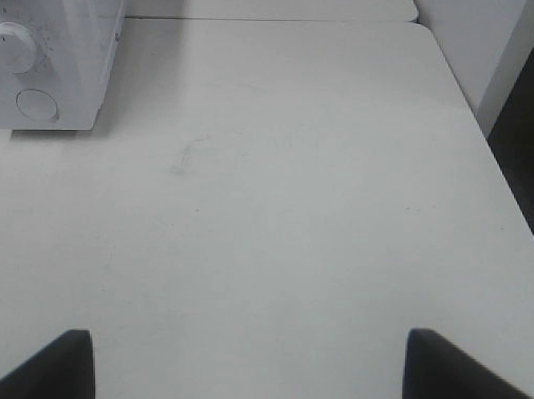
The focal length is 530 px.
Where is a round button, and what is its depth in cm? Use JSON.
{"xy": [12, 43], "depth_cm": 42.4}
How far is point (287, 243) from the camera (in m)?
0.454
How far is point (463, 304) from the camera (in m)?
0.420
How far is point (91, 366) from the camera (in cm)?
11.5
